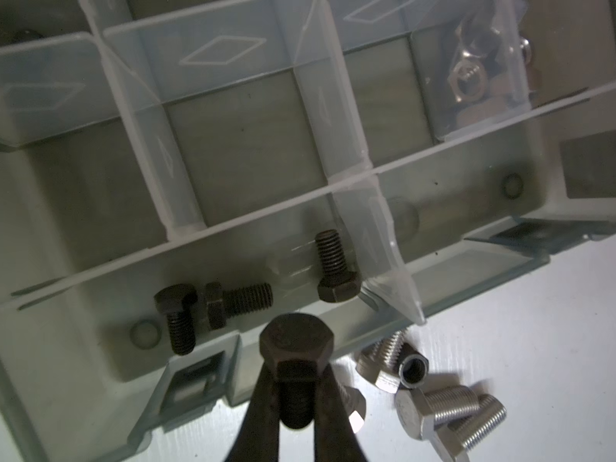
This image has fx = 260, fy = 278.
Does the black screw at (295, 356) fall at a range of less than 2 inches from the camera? No.
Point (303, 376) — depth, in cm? Around 8 centimetres.
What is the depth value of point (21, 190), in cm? Depth: 12 centimetres.
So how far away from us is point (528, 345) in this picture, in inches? 7 inches, roughly.
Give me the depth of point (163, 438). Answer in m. It's 0.14 metres away.
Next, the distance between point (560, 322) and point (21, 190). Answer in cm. About 34 centimetres apart.
